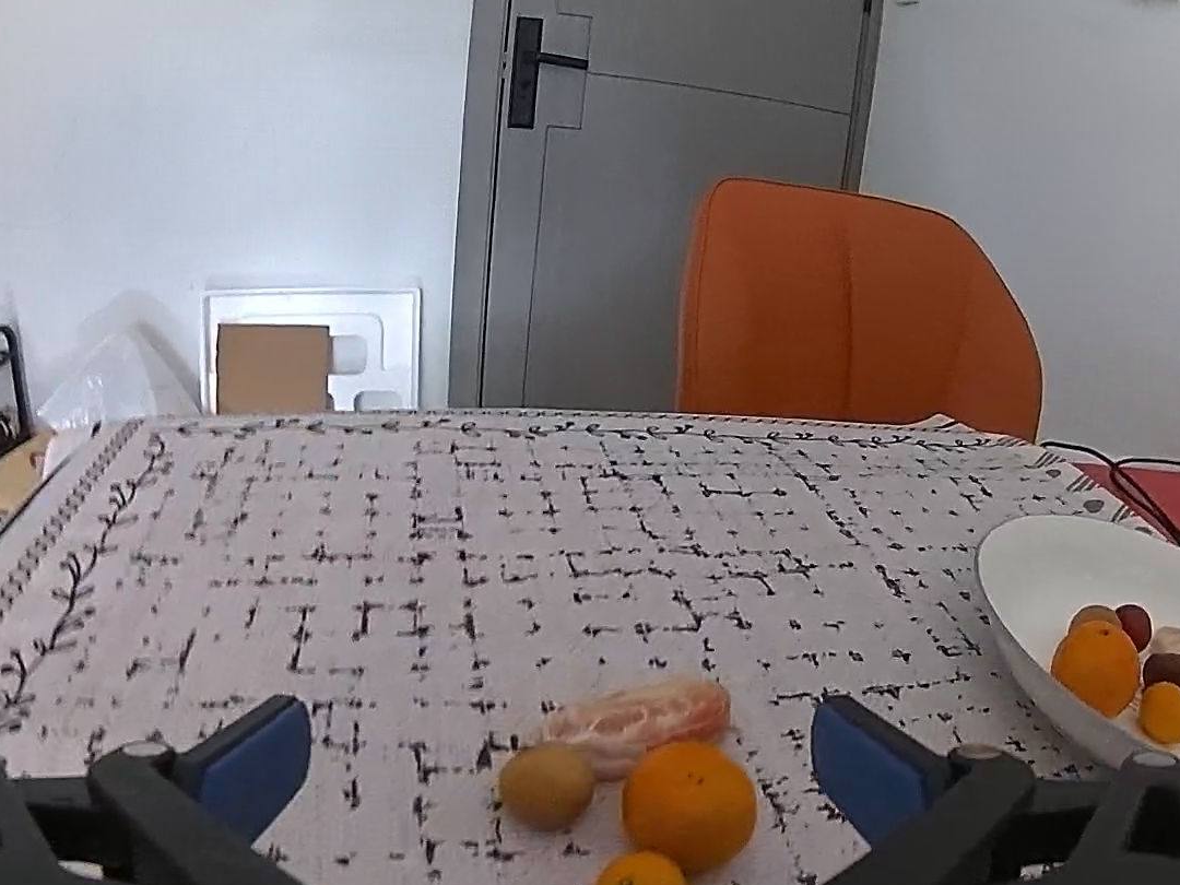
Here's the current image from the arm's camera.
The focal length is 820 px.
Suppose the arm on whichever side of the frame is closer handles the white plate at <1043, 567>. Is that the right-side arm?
yes
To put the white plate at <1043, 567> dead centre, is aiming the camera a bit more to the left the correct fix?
no
